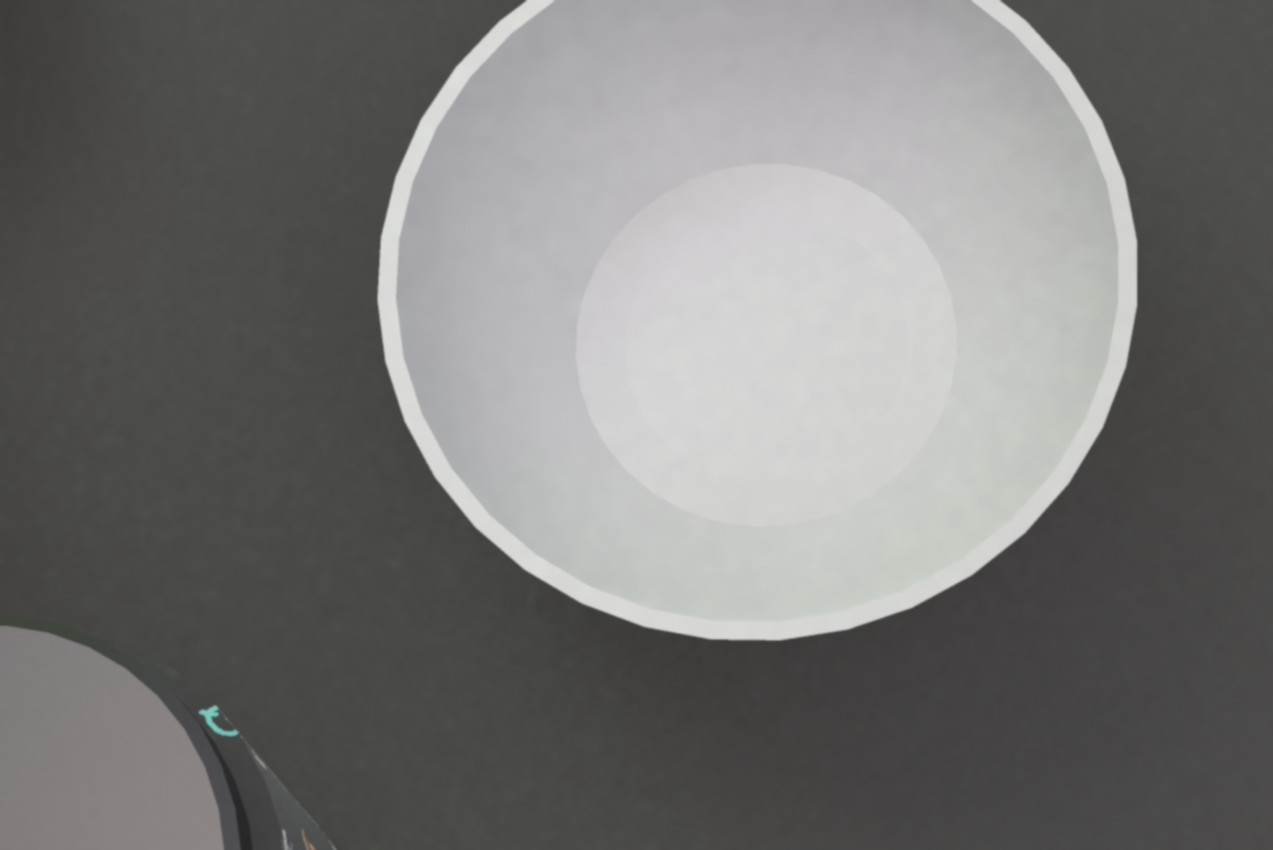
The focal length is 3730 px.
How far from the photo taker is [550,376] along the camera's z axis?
647 millimetres

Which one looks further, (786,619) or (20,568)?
(20,568)

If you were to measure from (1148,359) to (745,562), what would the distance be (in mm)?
80

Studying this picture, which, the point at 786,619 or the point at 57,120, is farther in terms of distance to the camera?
the point at 57,120

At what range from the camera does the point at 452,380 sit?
0.629m

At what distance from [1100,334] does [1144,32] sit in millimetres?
78

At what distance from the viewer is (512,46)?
63.2cm

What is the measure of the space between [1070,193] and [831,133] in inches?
1.97

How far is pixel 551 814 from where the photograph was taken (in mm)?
633

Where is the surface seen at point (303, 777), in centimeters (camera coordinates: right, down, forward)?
(-5.7, 6.0, 63.8)

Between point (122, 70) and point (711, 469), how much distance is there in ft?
0.438

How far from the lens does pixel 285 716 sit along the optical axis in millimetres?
642

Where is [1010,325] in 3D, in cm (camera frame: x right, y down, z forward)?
(6.4, -1.7, 63.9)

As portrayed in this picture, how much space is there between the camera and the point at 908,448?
0.642 metres

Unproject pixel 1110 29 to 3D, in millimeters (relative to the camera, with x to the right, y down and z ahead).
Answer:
(85, -71, 667)

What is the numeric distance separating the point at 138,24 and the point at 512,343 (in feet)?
0.325

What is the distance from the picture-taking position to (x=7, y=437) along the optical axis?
0.661 m

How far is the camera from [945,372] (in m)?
0.646

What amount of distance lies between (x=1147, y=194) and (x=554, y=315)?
10.7cm

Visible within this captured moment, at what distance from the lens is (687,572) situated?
62.7 centimetres
